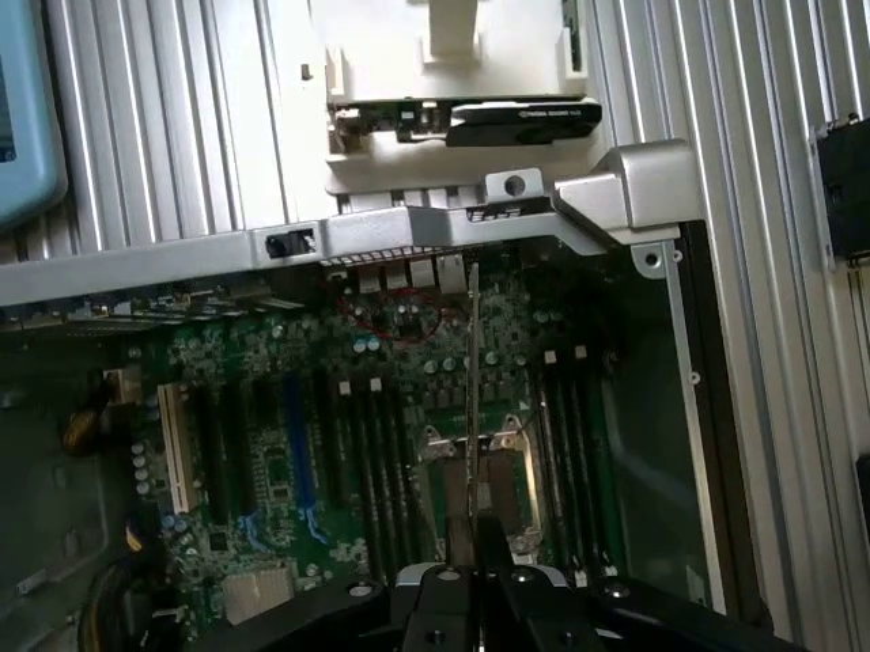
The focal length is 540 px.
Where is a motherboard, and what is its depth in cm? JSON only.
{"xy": [301, 438], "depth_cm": 36.8}
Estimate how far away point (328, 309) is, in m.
0.371
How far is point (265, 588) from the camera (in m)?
0.362
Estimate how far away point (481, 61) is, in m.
0.380
